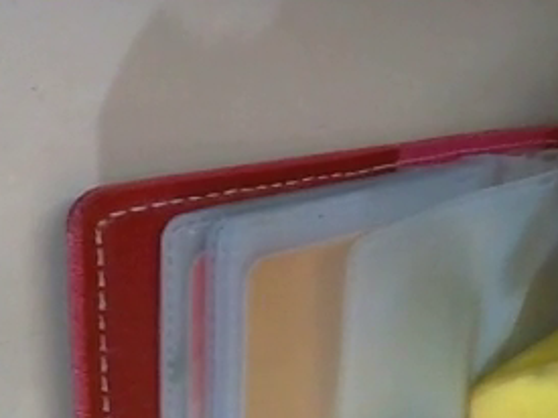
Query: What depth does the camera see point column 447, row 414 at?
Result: About 6.1 in.
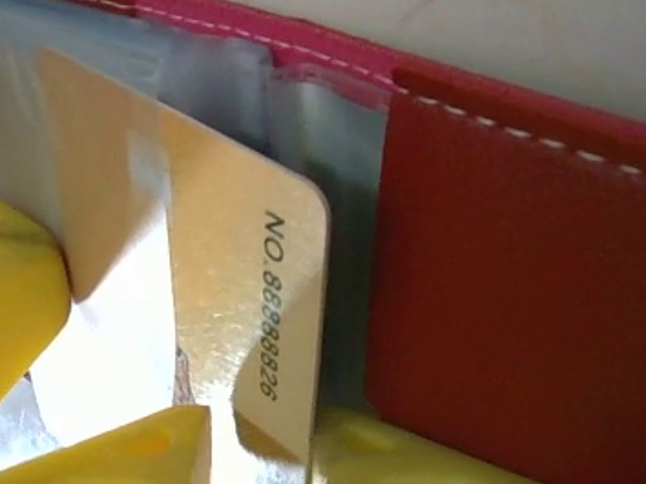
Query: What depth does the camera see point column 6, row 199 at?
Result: About 4.8 in.
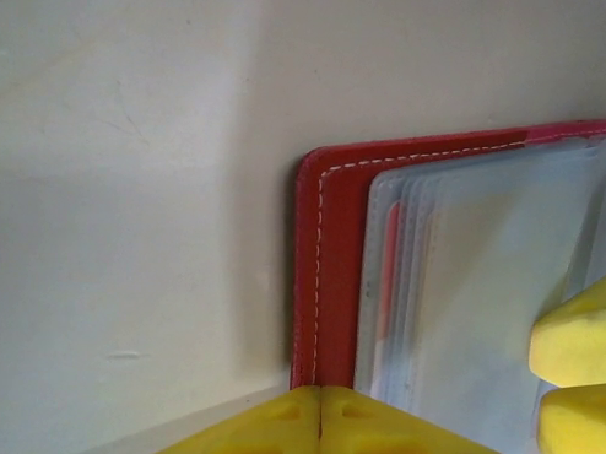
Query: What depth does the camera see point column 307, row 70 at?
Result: About 3.0 in.
